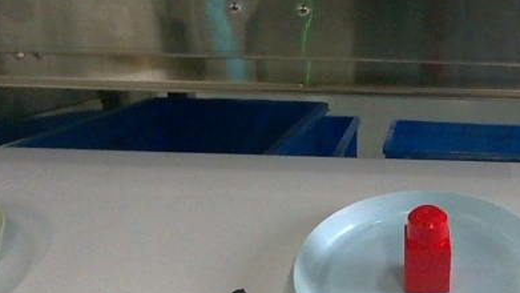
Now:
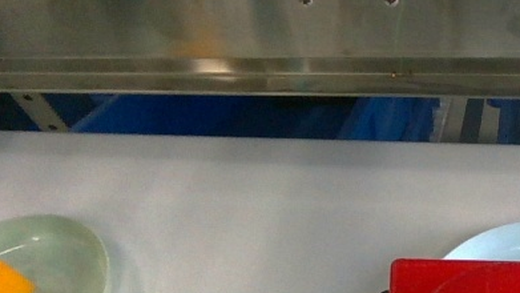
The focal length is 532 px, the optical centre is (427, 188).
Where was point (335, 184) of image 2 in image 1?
[242, 180]
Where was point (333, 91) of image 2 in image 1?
[248, 90]
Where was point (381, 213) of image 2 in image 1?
[283, 198]
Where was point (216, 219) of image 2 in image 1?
[124, 202]
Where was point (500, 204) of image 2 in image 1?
[387, 192]
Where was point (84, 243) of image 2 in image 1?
out of view
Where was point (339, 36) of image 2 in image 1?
[259, 39]
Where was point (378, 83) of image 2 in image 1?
[288, 84]
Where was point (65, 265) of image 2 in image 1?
out of view
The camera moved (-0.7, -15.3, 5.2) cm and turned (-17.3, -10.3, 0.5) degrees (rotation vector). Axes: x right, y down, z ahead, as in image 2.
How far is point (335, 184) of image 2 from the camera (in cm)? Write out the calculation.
In image 1: (242, 180)
Lens distortion: small
Corrected for the turn = (242, 180) rotated by (17.3, 10.3, -0.5) degrees = (337, 19)
Parallax in y = 19 - 184 = -165 px
Pixels from centre = 19 - 188 = -169 px
Depth = (focal length * move down - pixels from centre * move ahead) / parallax = (532 * (-15.3) - (-169) * 5.2) / (-165) = (-8139.6 - (-878.8)) / (-165) = -7260.8 / (-165) = 44.0 cm
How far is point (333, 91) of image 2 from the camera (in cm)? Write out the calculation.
In image 1: (248, 90)
Lens distortion: small
Corrected for the turn = (248, 90) rotated by (17.3, 10.3, -0.5) degrees = (335, -82)
Parallax in y = -82 - 91 = -173 px
Pixels from centre = -82 - 188 = -270 px
Depth = (focal length * move down - pixels from centre * move ahead) / parallax = (532 * (-15.3) - (-270) * 5.2) / (-173) = (-8139.6 - (-1404)) / (-173) = -6735.6 / (-173) = 38.9 cm
